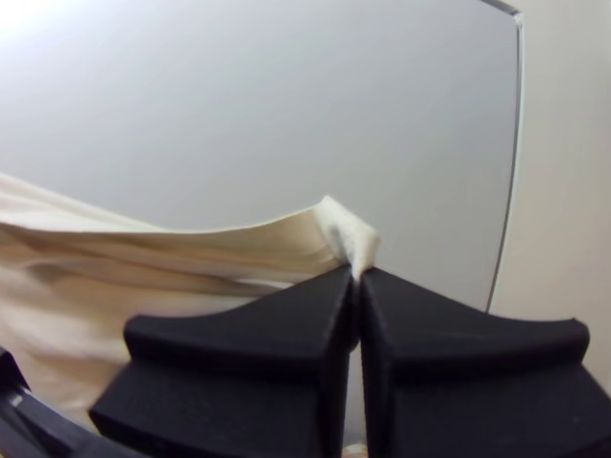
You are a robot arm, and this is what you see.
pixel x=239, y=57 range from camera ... 599 mm
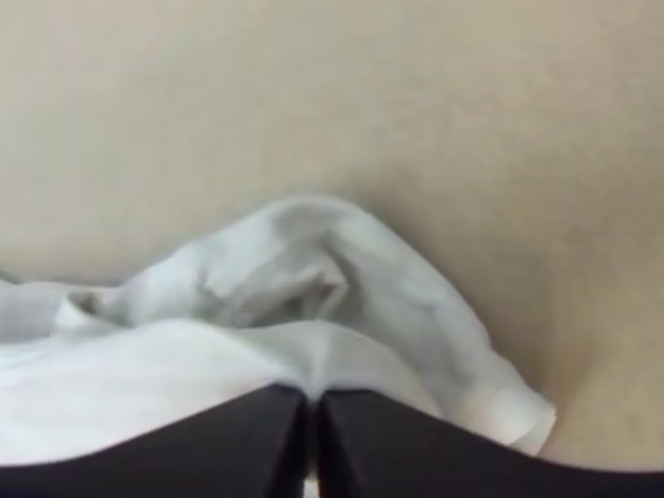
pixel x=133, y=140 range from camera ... 218 mm
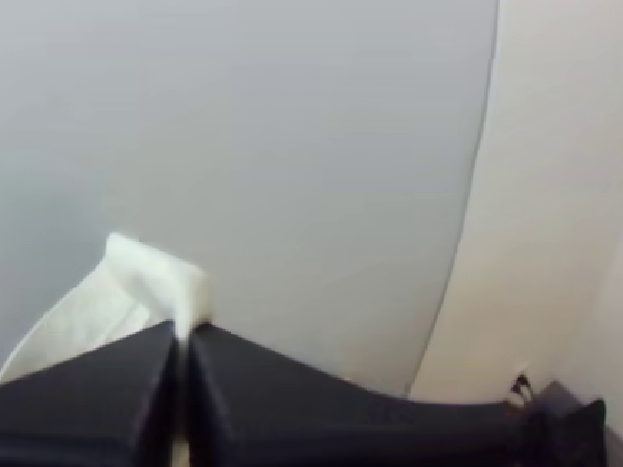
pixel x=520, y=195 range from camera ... 816 mm
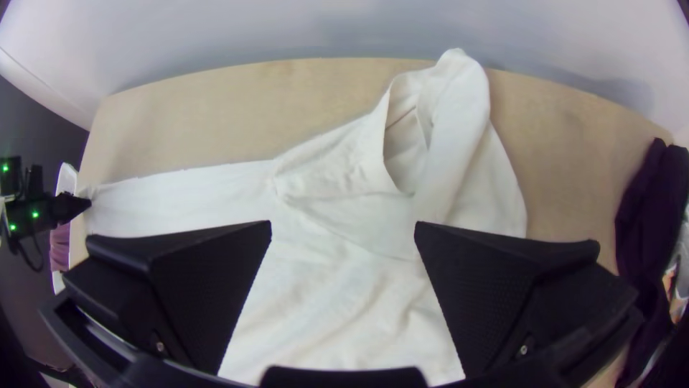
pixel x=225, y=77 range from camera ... 257 mm
